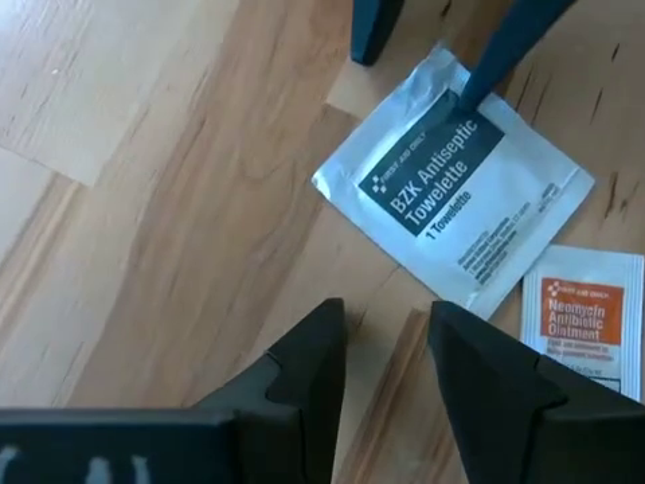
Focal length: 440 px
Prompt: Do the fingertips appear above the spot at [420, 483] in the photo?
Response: Yes.

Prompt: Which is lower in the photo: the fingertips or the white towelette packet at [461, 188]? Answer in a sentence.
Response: The fingertips are lower in the photo.

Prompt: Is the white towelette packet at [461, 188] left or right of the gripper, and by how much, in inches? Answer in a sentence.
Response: Taken left-right from the claw, the white towelette packet at [461, 188] is located 0.7 in to the right.

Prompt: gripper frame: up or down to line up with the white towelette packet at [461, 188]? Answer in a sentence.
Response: For pointing at the white towelette packet at [461, 188], the required vertical shift in the gripper's frame is up.

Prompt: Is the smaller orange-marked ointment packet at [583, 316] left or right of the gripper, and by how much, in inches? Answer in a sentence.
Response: Taken left-right from the claw, the smaller orange-marked ointment packet at [583, 316] is located 1.8 in to the right.

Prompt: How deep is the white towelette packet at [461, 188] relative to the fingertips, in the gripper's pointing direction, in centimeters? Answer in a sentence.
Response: The fingertips would draw even with the white towelette packet at [461, 188] after a forward move of 1.2 cm.

